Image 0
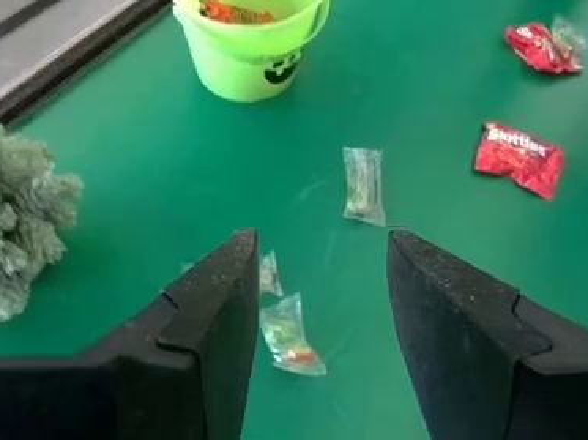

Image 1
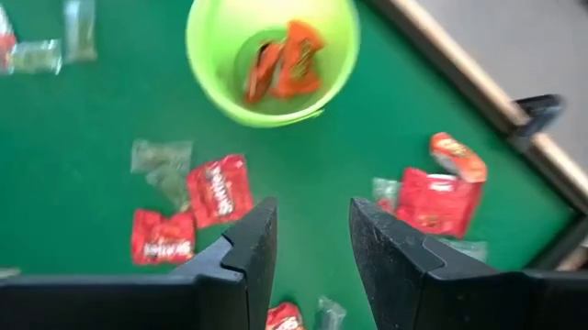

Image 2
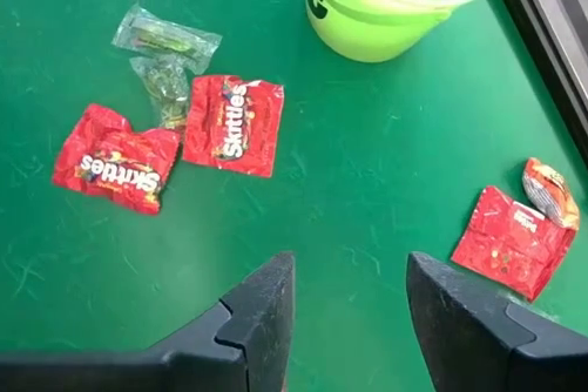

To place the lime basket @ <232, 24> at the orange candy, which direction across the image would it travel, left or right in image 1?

right

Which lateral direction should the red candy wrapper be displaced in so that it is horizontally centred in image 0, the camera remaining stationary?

left

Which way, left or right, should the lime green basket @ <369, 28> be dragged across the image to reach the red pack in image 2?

left

